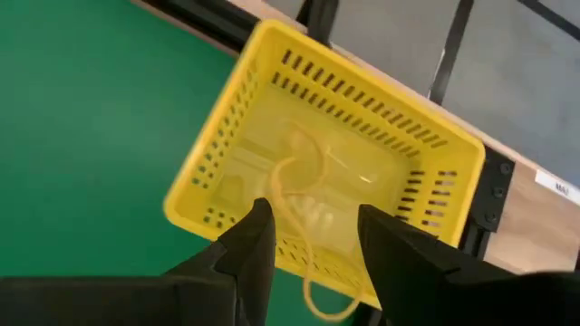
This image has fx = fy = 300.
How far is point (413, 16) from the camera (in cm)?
118.1
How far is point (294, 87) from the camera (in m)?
0.20
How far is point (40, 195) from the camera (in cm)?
16.5
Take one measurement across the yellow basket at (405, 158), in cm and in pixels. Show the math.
True span ~ 14.9 cm
Opposite edges: (211, 114), (457, 243)
Apparent span = sqrt((457 - 211)**2 + (243 - 114)**2) = 278 px
